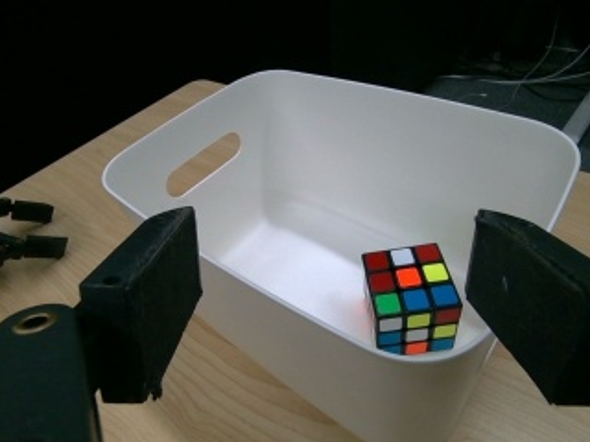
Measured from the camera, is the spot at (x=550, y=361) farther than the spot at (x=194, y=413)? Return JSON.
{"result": false}

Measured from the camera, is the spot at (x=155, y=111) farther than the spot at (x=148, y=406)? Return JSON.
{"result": true}

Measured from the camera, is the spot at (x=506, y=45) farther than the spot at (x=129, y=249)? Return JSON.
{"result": true}

